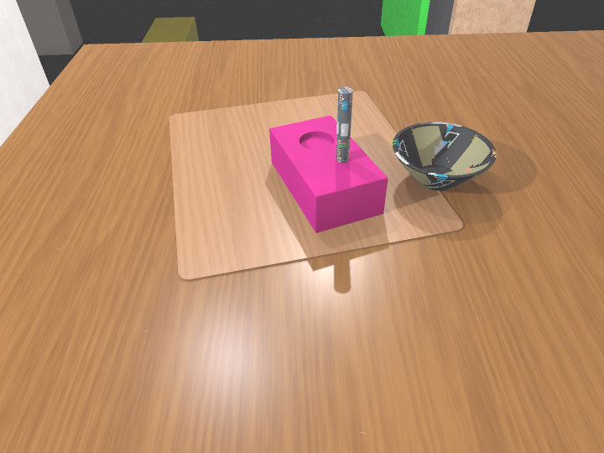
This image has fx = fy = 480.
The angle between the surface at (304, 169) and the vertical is 89°.
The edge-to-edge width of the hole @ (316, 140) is 0.032 m.
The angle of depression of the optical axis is 42°.
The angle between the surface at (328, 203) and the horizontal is 90°.
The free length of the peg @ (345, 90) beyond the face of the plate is 0.064 m.
